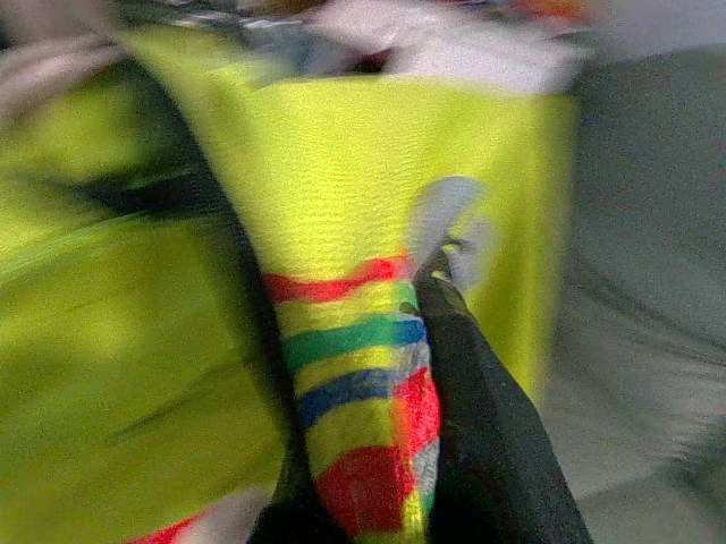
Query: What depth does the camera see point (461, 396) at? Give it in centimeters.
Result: Maybe 6.1cm.
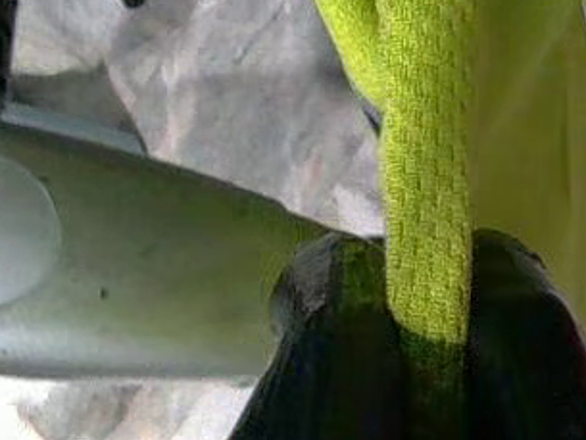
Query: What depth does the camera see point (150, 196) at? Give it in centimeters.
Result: Maybe 26.1cm.
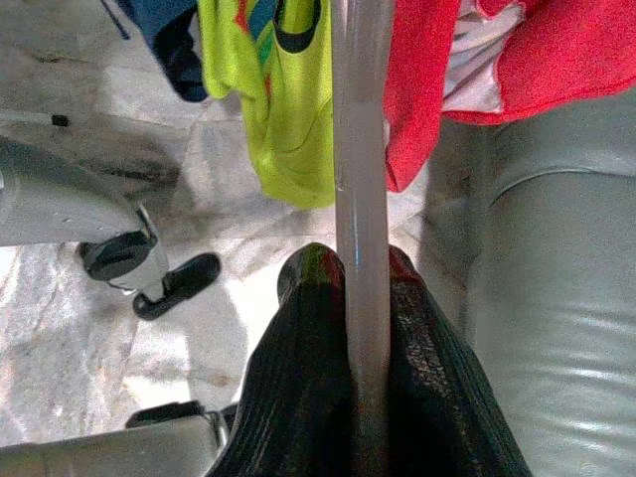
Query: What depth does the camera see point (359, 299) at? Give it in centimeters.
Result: Maybe 6.3cm.
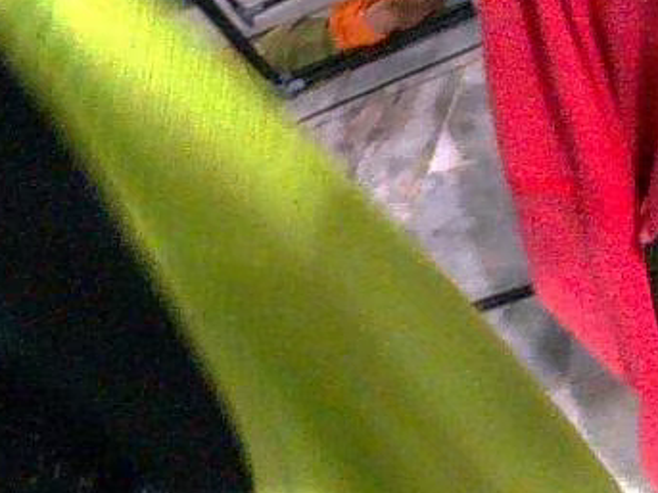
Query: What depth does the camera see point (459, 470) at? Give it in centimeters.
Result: Maybe 9.5cm.
